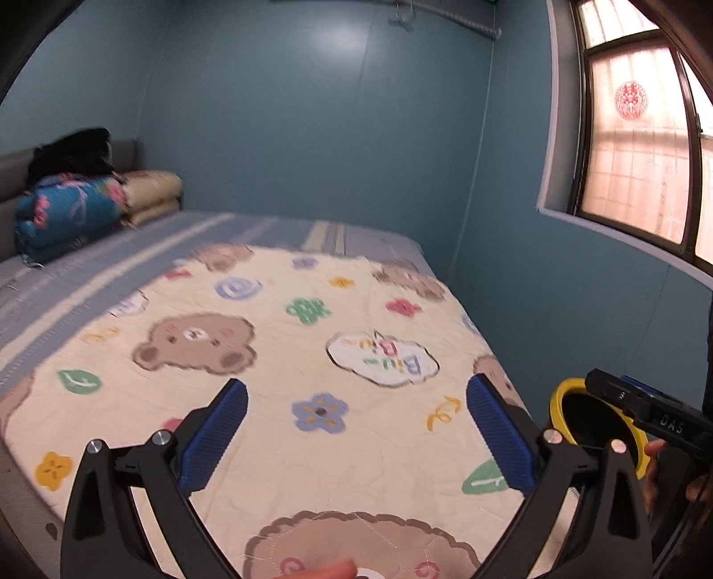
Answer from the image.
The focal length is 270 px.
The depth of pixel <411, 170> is 1598 millimeters.
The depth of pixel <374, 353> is 483 millimeters.
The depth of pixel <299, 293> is 639 millimeters.
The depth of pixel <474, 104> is 1348 millimeters.
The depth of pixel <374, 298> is 668 millimeters.
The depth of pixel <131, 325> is 403 millimeters.
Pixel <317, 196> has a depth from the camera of 1699 millimeters.
